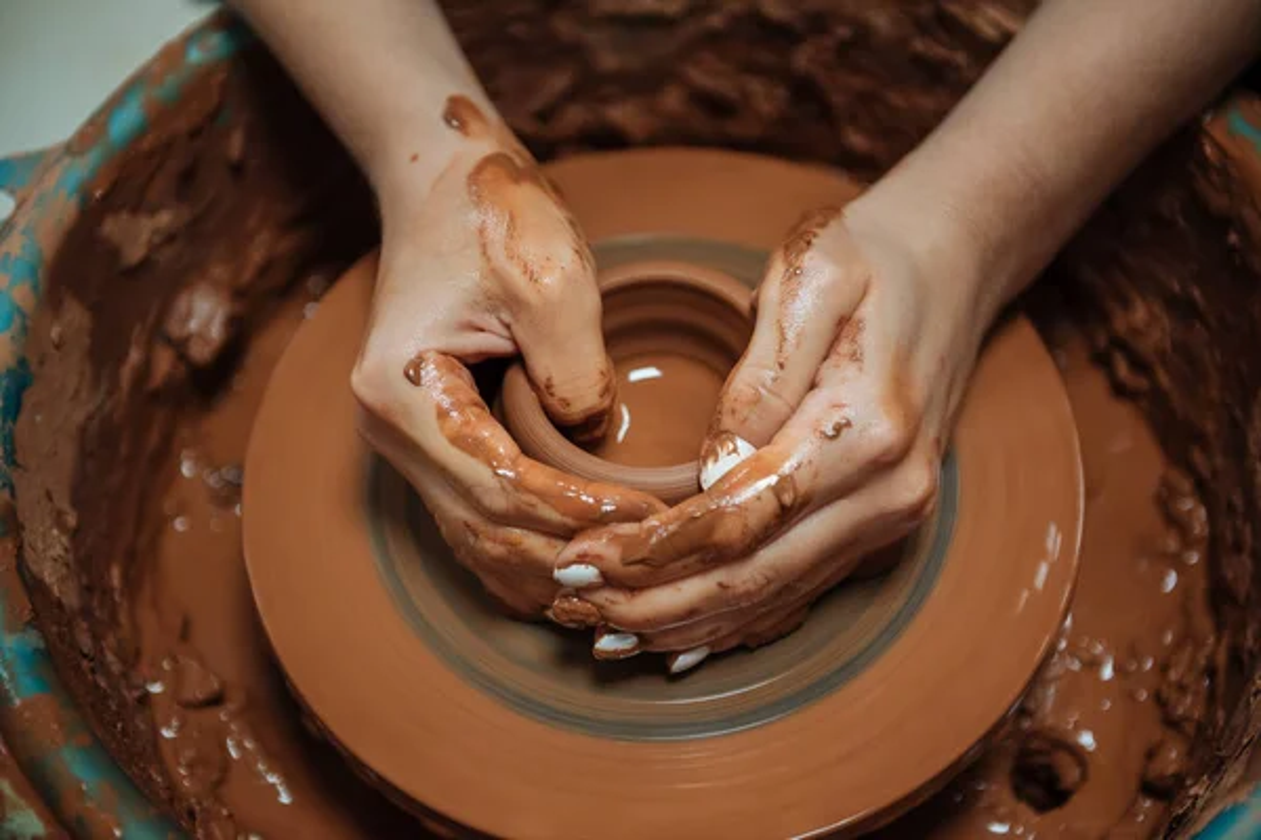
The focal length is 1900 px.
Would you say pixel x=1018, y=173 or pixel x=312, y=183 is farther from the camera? pixel x=312, y=183
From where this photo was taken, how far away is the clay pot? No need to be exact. 626 millimeters
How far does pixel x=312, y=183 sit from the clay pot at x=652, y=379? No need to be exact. 158 millimeters
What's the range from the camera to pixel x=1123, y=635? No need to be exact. 637 millimeters
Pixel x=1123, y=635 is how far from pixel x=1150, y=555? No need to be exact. 33 millimeters
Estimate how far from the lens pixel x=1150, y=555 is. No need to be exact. 652 millimeters
